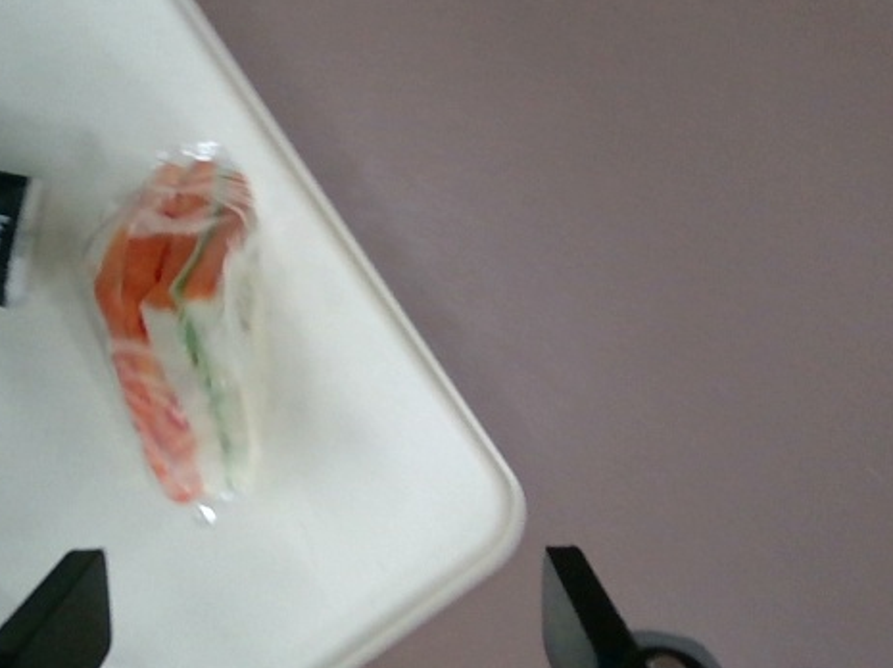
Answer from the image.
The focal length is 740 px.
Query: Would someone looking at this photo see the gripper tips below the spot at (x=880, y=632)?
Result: no
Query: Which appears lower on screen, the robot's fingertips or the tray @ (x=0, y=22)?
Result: the robot's fingertips
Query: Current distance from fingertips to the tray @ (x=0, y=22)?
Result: 274 millimeters
